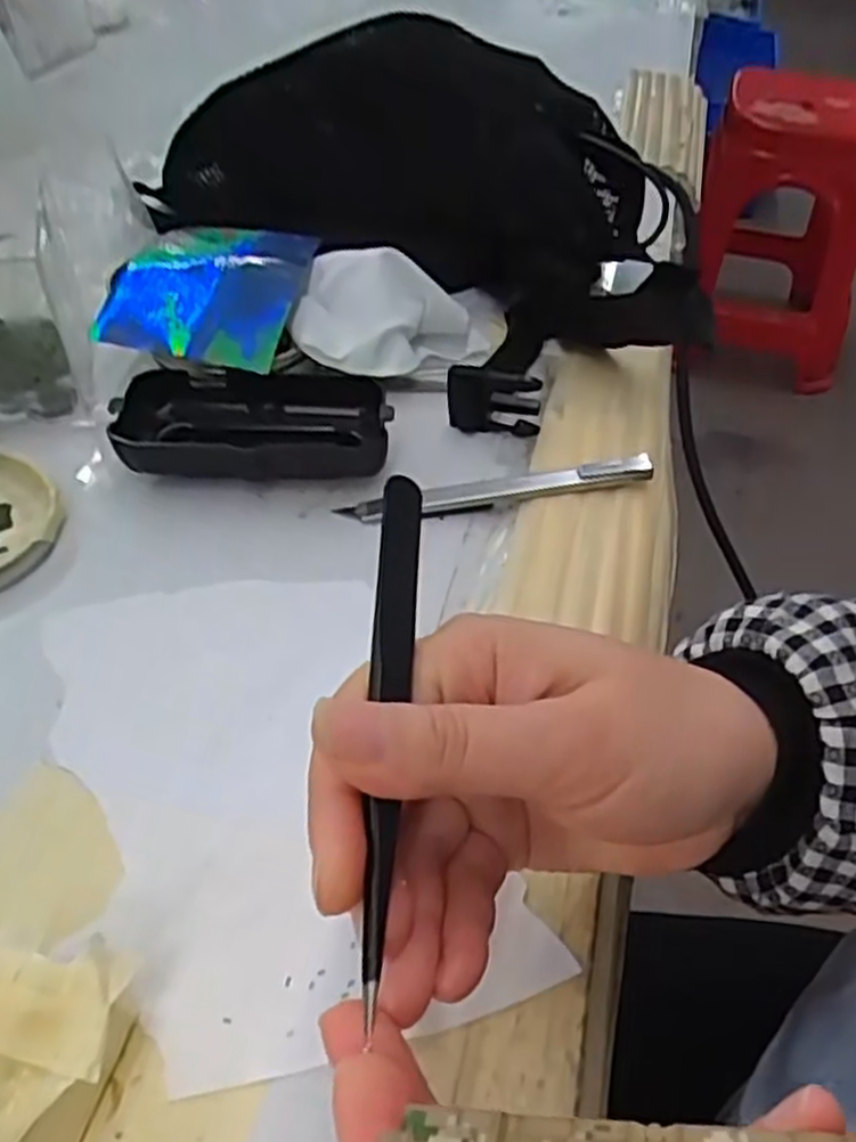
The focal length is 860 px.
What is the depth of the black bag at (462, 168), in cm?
46.2
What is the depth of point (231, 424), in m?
0.36
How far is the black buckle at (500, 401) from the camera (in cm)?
39.5
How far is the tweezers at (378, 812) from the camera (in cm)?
19.6
